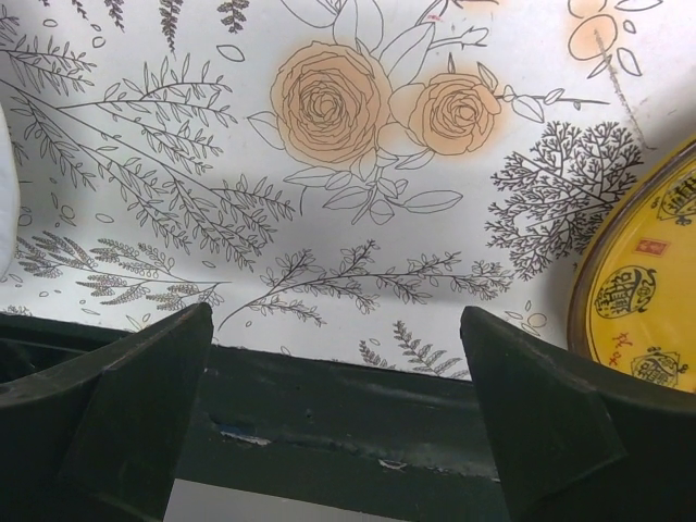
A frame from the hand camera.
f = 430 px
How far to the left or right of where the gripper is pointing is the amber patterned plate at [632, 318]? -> right 112 mm
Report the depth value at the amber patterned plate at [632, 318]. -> 160 mm
